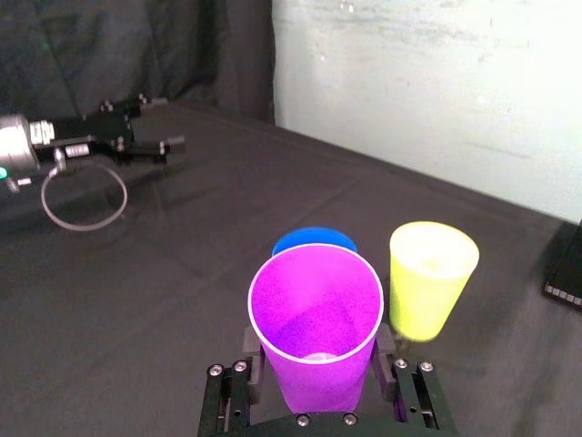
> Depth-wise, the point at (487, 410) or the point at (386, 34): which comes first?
point at (487, 410)
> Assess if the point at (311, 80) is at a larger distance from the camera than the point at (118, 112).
yes
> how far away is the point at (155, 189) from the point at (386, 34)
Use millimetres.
574
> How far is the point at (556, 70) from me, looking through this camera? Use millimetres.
573
